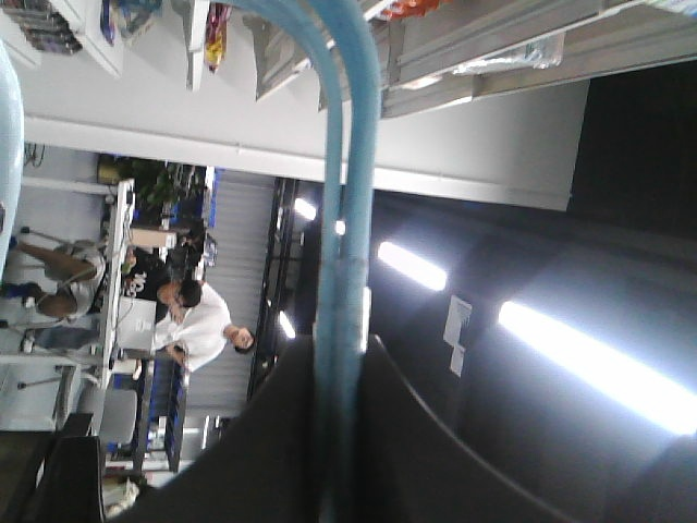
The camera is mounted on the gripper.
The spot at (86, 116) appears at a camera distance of 242 cm.
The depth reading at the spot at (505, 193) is 304 cm.
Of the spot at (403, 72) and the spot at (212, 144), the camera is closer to the spot at (403, 72).
